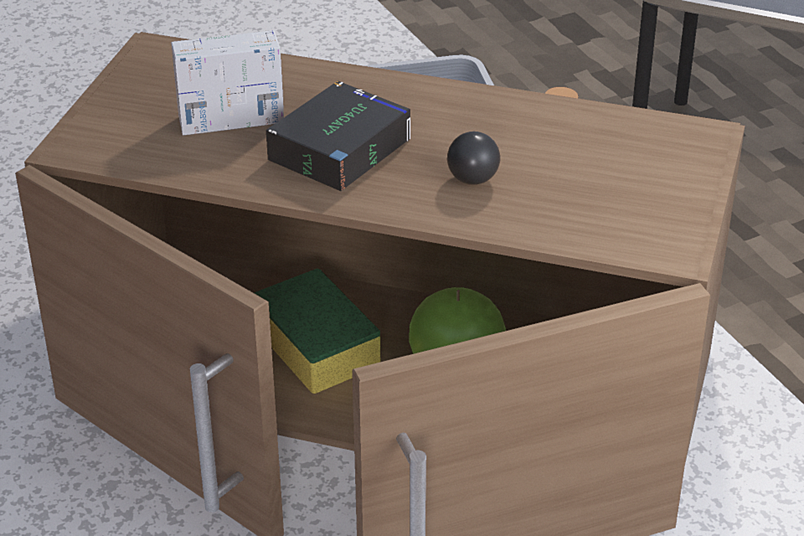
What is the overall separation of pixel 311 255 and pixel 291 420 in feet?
0.657

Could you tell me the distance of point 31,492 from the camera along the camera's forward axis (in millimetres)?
1288

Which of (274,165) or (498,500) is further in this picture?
(274,165)

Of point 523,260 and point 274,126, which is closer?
point 274,126

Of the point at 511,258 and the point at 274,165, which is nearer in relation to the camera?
the point at 274,165

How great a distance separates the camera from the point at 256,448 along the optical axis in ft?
3.880

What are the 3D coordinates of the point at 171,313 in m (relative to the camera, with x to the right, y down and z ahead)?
(-0.167, 0.033, 1.172)

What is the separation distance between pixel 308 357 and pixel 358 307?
12.6 centimetres

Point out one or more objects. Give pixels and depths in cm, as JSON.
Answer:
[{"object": "ball", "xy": [473, 157], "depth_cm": 118.5}]

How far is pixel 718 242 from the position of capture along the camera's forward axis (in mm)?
1188

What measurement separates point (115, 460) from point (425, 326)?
0.276m

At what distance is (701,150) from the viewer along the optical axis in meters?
1.249

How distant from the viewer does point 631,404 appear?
114.8cm

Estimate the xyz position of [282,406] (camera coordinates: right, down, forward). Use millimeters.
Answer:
(-100, 116, 1354)

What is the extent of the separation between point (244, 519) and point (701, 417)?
394 millimetres

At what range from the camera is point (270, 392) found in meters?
1.152

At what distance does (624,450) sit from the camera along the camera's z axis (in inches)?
46.24

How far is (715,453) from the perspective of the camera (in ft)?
4.333
